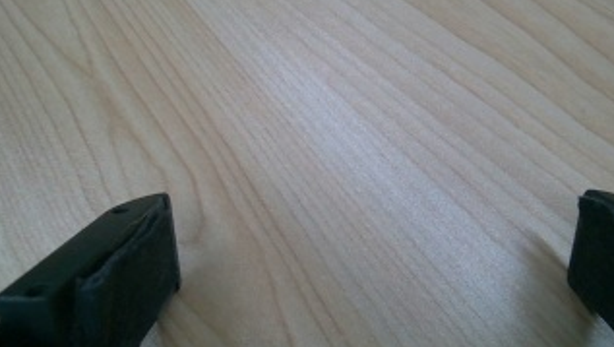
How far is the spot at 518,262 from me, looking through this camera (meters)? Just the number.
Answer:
0.095
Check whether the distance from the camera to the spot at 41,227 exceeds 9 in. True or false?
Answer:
false
